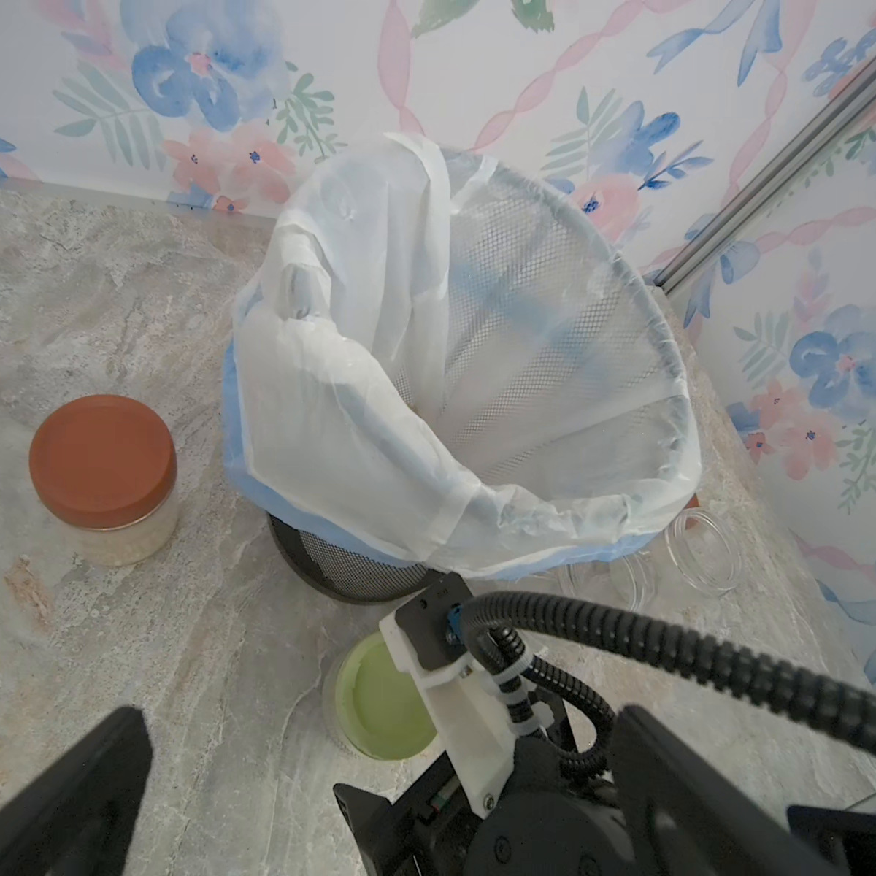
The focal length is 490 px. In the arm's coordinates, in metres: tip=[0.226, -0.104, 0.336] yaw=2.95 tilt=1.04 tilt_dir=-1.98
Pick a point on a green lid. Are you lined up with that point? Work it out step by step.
Green lid: at (385, 722)
Where the gripper would land if lowered straight down: (233, 748)
Offset right in the image ≈ 0.093 m
Offset up in the image ≈ 0.014 m
Image right, in the arm's axes = (cos(yaw), sin(yaw)) = (cos(2.95), sin(2.95)) = (-0.982, 0.190)
Image up, in the arm's axes = (-sin(yaw), cos(yaw)) = (-0.190, -0.982)
Move = offset right × image right + offset up × image up = 0.093 × (-0.982, 0.190) + 0.014 × (-0.190, -0.982) = (-0.094, 0.004) m
Goal = tip + move = (0.226, -0.104) + (-0.094, 0.004) = (0.132, -0.100) m
Length of the move = √((-0.094)² + 0.004²) = 0.094 m
Lined up (within 0.02 m)? 0.094 ≥ 0.02, so no
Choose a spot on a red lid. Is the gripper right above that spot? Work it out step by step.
Red lid: at (102, 460)
Where the gripper would land if lowered straight down: (233, 748)
Offset right in the image ≈ -0.111 m
Offset up in the image ≈ 0.145 m
Image right, in the arm's axes = (cos(yaw), sin(yaw)) = (cos(2.95), sin(2.95)) = (-0.982, 0.190)
Image up, in the arm's axes = (-sin(yaw), cos(yaw)) = (-0.190, -0.982)
Move = offset right × image right + offset up × image up = -0.111 × (-0.982, 0.190) + 0.145 × (-0.190, -0.982) = (0.081, -0.163) m
Goal = tip + move = (0.226, -0.104) + (0.081, -0.163) = (0.307, -0.267) m
Length of the move = √(0.081² + (-0.163)²) = 0.182 m
Lined up (within 0.02 m)? 0.182 ≥ 0.02, so no
